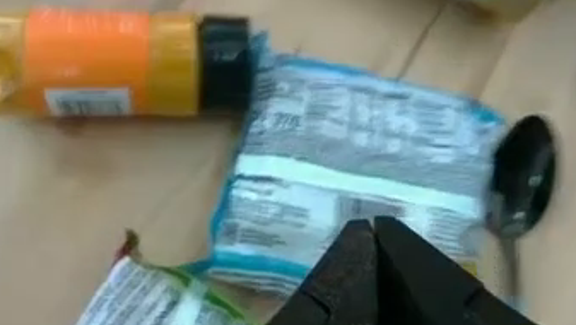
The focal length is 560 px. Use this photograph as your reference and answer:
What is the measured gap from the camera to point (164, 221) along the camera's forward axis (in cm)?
27.4

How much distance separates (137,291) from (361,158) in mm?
111

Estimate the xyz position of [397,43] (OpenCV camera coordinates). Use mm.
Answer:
(63, -69, 315)

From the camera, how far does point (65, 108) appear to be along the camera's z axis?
24.4cm

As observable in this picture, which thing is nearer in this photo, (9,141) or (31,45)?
(31,45)

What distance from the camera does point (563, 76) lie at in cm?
33.0

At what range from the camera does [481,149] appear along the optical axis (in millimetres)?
265

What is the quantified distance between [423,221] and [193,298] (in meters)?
0.104

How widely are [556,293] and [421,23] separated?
171 mm

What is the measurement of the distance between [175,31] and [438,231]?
0.147 metres

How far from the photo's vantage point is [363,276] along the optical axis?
0.079 metres

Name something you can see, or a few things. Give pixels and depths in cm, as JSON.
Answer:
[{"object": "blue-and-white snack packet", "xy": [347, 170], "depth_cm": 25.0}, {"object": "orange bottle", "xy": [108, 65], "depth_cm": 23.5}]

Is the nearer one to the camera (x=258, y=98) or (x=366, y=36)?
(x=258, y=98)

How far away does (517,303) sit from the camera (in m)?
0.293

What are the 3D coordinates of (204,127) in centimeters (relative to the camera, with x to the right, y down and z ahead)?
(-4.2, -1.8, 28.5)

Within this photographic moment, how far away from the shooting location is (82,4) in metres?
0.287

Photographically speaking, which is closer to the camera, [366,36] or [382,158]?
[382,158]

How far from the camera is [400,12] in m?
0.319
